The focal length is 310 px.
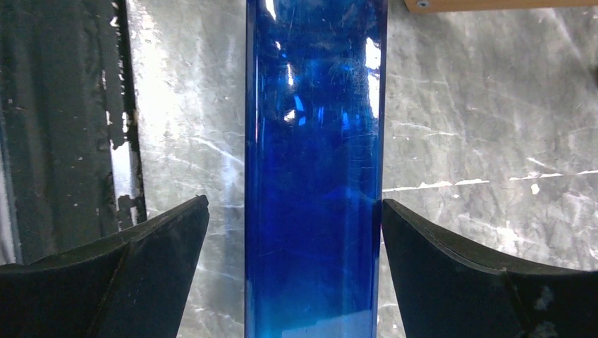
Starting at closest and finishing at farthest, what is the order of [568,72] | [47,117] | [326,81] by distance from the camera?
1. [326,81]
2. [47,117]
3. [568,72]

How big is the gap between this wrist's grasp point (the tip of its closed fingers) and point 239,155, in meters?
0.052

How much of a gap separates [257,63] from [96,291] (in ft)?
0.334

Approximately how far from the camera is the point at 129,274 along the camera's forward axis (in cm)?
8.5

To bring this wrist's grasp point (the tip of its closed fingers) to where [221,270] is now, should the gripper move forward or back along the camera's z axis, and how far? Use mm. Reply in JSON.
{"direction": "forward", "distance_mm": 33}

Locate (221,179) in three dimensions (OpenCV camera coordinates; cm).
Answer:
(-4.9, 0.7, 17.9)

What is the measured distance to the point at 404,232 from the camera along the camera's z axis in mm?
114

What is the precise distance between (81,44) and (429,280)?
0.200 meters

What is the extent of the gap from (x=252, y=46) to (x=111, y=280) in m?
0.104

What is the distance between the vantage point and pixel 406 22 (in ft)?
0.623

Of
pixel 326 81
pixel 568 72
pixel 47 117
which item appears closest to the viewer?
pixel 326 81

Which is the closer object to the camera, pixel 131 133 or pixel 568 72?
pixel 131 133

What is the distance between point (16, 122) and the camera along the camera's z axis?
0.159 metres

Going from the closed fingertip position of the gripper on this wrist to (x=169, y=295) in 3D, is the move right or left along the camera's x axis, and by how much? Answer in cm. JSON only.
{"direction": "left", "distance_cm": 4.3}

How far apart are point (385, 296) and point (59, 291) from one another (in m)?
0.182

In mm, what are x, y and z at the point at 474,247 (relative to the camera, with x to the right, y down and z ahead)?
(49, 23, 88)

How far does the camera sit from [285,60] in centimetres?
13.5

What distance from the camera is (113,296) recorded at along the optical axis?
7.8cm

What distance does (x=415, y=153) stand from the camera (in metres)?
0.196

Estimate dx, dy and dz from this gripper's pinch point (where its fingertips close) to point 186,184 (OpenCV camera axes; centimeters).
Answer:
(-6.3, -0.9, 2.7)

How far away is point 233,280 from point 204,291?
18 millimetres

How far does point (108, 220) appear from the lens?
171mm

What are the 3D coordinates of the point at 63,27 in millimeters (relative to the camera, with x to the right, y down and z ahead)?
(-128, -74, 161)

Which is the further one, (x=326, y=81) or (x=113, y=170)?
(x=113, y=170)

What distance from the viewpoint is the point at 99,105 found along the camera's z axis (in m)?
0.166

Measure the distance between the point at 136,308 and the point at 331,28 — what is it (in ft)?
0.423
